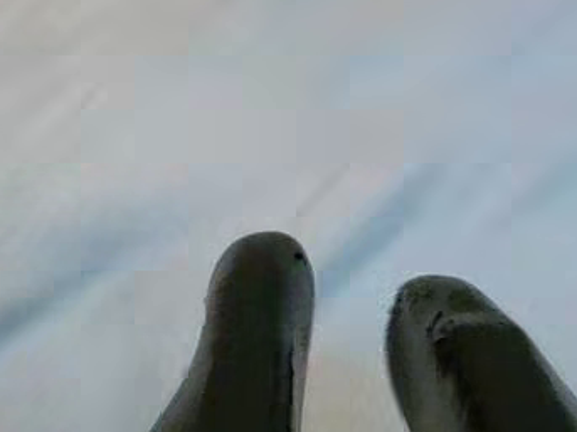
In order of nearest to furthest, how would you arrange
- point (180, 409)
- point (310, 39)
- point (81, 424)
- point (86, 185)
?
1. point (180, 409)
2. point (81, 424)
3. point (86, 185)
4. point (310, 39)

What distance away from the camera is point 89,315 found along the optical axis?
0.193m

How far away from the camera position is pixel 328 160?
0.695 feet

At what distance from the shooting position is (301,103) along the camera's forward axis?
240 mm

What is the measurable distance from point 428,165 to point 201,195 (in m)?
0.070

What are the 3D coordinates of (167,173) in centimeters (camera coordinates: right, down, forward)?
(-3.9, -1.3, 22.1)

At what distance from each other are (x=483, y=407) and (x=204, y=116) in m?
0.191

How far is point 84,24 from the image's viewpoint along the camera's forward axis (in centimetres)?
32.4

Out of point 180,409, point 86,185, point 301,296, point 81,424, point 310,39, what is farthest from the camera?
point 310,39

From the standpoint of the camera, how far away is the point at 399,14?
0.288 meters

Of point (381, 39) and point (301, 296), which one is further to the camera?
point (381, 39)

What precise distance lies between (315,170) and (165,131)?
0.060 metres

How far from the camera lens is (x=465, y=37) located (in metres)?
0.263

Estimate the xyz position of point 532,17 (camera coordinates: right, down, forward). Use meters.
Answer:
(0.096, -0.078, 0.268)

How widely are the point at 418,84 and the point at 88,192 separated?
0.118m

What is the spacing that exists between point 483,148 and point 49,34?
0.705ft

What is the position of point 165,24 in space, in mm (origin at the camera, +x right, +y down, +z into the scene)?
(-56, -86, 312)

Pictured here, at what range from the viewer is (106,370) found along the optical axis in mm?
183

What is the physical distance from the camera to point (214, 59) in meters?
0.275

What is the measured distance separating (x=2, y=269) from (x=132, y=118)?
7.2 cm

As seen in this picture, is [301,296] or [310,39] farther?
[310,39]

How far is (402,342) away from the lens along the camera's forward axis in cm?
9.7

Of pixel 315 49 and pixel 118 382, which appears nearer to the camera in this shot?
pixel 118 382
